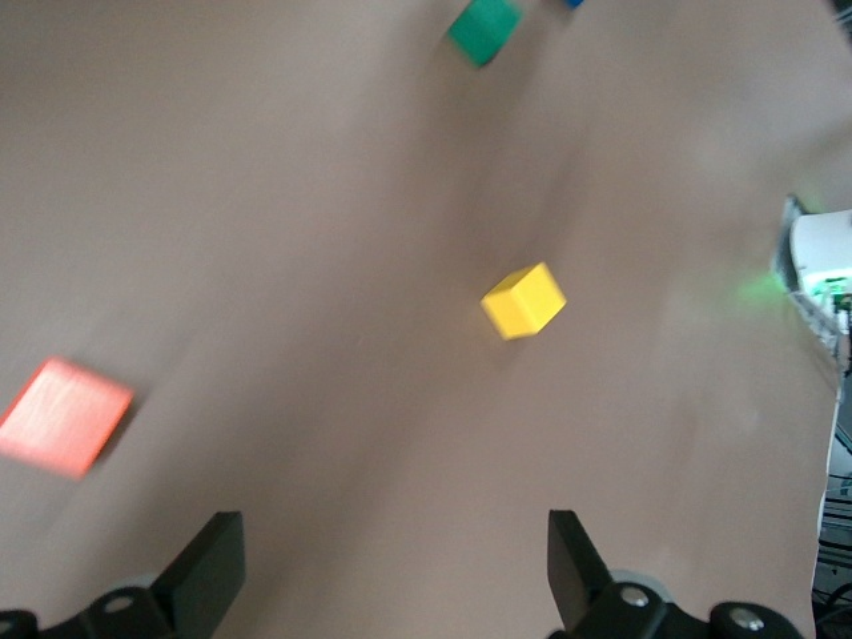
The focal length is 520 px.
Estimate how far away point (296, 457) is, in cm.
40.5
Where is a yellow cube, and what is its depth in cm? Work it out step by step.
Position in the image: (523, 300)
Opposite edges: (492, 323), (557, 283)
Size in pixels = sqrt((557 - 492)^2 + (323 - 283)^2) = 76 px
Actual size ≈ 7.5 cm
Depth = focal length * actual size / size in pixels = 520 * 7.5 / 76 = 51.3 cm
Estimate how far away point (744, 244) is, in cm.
81.8
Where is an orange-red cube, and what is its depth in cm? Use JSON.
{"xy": [63, 416], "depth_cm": 30.0}
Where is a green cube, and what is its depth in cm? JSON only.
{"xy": [485, 27], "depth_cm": 51.6}
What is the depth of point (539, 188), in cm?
59.2
